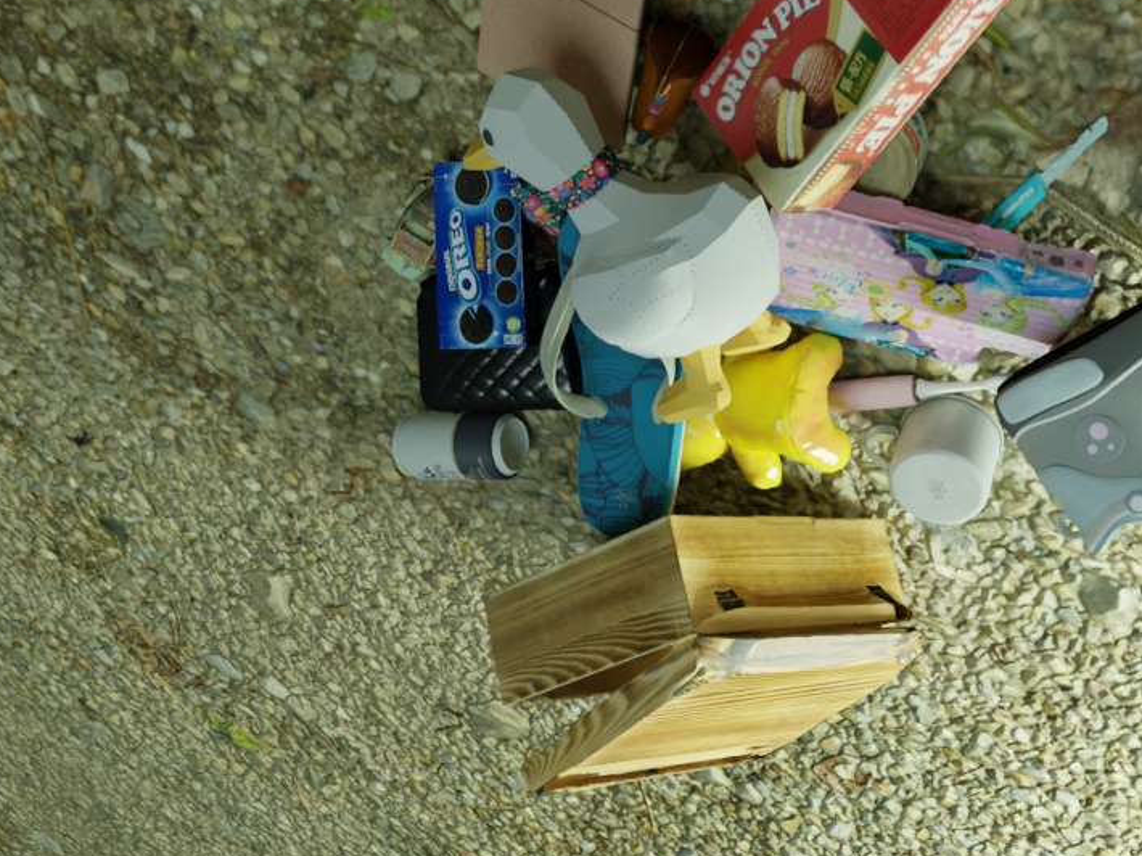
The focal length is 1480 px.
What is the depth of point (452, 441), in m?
1.326
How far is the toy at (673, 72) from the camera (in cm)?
102.9
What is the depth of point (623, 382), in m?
1.105
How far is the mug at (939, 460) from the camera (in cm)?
118.0
